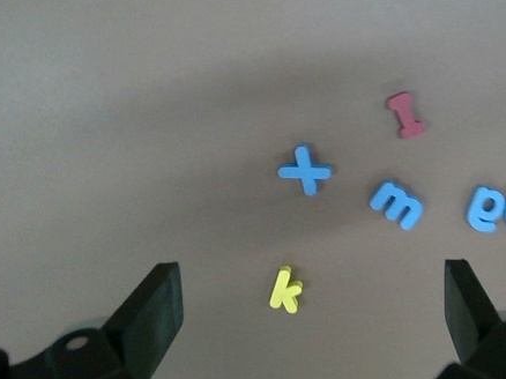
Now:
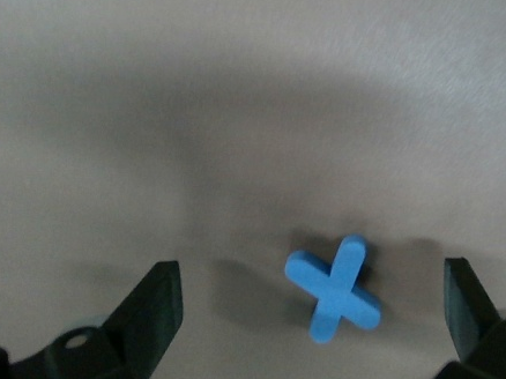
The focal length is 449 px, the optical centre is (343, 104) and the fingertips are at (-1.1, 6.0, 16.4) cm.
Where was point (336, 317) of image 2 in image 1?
[312, 180]
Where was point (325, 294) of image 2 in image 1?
[302, 174]
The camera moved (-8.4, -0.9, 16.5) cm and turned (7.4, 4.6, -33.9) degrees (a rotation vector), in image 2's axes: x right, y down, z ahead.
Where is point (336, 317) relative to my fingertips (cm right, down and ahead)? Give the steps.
Same point in image 1: (312, 180)
Lens distortion: small
With the camera's turn undone = (312, 180) rotated by (-7.4, -4.6, 33.9) degrees = (220, 197)
Disparity in y = 197 - 317 = -120 px
Pixels from centre = 197 - 104 = 93 px
Depth = (focal length * move down - pixels from centre * move ahead) / disparity = (449 * (-0.9) - 93 * 16.5) / (-120) = (-404.1 - 1534.5) / (-120) = -1938.6 / (-120) = 16.2 cm
Right of the camera = (x - centre x) * depth / focal length = (336 - 343) * 16.2 / 449 = -0.3 cm
Down from the camera = (y - centre y) * depth / focal length = (317 - 104) * 16.2 / 449 = 7.7 cm
From the fingertips = (right, down, depth) - fingertips = (-0.3, 7.7, 16.2) - (-1.1, 6.0, 16.4) = (0.8, 1.7, -0.2) cm
Is that point where the fingertips would close? maybe
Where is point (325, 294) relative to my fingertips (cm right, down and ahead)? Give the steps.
Same point in image 1: (302, 174)
Lens distortion: small
With the camera's turn undone = (302, 174) rotated by (-7.4, -4.6, 33.9) degrees = (215, 186)
Disparity in x = 215 - 325 = -110 px
Pixels from centre = 215 - 343 = -128 px
Depth = (focal length * move right - pixels from centre * move ahead) / disparity = (449 * (-8.4) - (-128) * 16.5) / (-110) = (-3771.6 - (-2112)) / (-110) = -1659.6 / (-110) = 15.1 cm
Right of the camera = (x - centre x) * depth / focal length = (325 - 343) * 15.1 / 449 = -0.6 cm
Down from the camera = (y - centre y) * depth / focal length = (294 - 104) * 15.1 / 449 = 6.4 cm
From the fingertips = (right, down, depth) - fingertips = (-0.6, 6.4, 15.1) - (-1.1, 6.0, 16.4) = (0.5, 0.4, -1.3) cm
Is that point where the fingertips would close? yes
